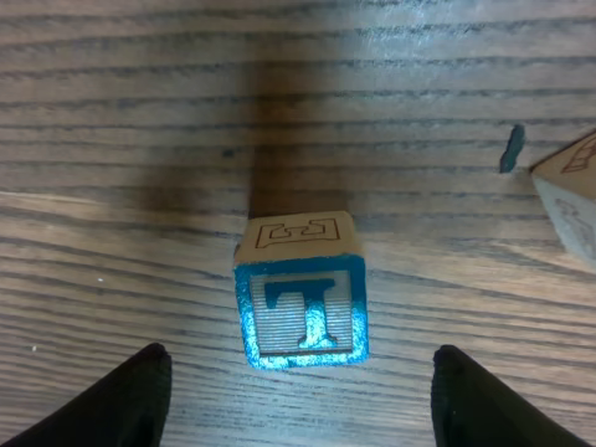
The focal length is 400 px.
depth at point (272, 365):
9.9 cm
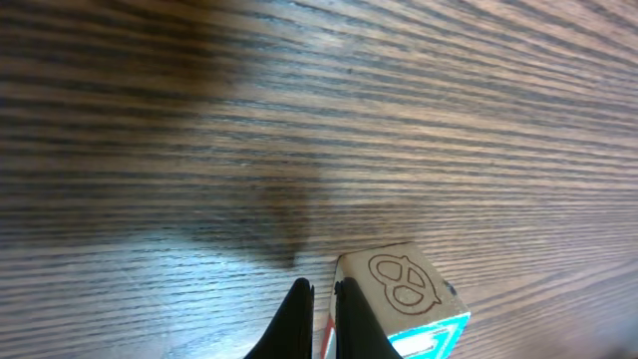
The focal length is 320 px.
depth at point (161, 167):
7.1 cm
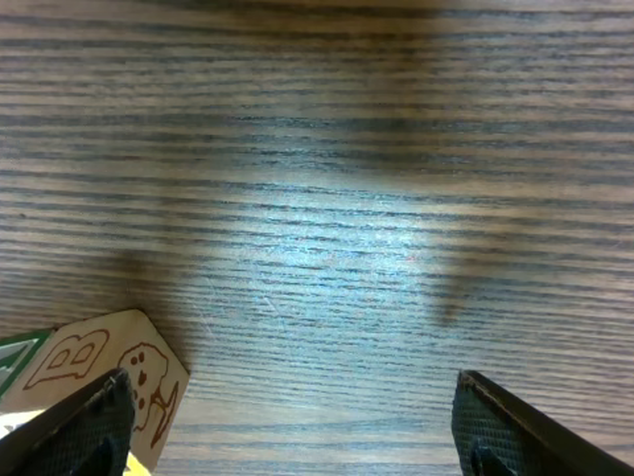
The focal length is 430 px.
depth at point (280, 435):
14.0 cm
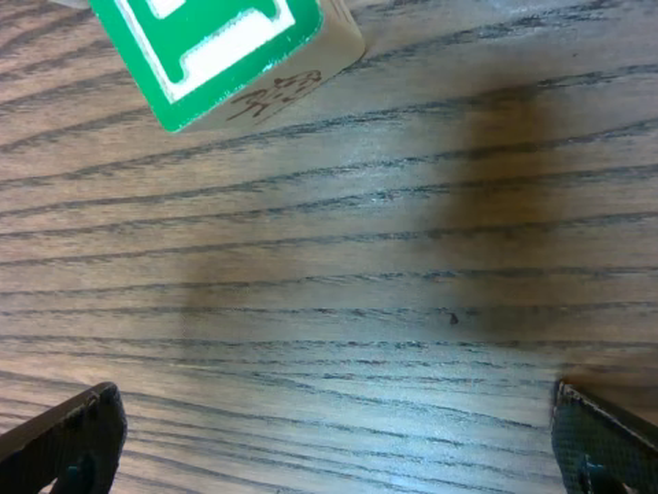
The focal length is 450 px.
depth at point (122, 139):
10.7 cm
